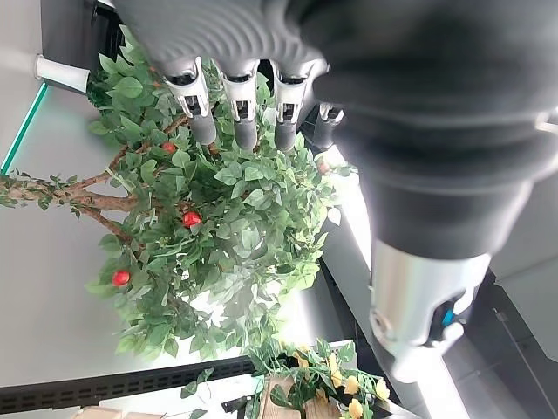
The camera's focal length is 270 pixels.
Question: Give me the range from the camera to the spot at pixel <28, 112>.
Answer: ~1.071 m

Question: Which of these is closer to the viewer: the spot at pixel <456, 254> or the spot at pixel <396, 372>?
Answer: the spot at pixel <456, 254>

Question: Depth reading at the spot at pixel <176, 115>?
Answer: ~0.662 m

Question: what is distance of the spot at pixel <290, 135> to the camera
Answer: ~0.173 m

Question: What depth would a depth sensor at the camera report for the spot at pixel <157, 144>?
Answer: ~0.624 m

